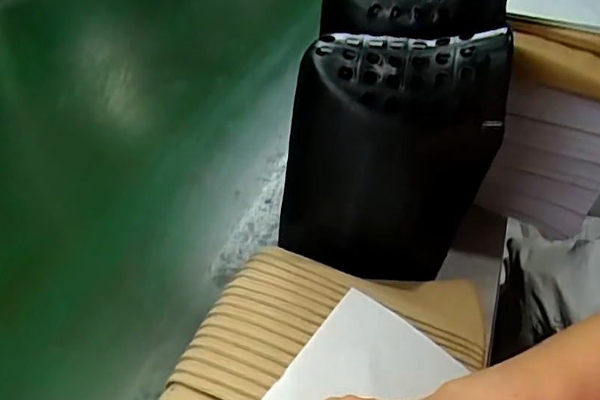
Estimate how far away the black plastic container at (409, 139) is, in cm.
46.8
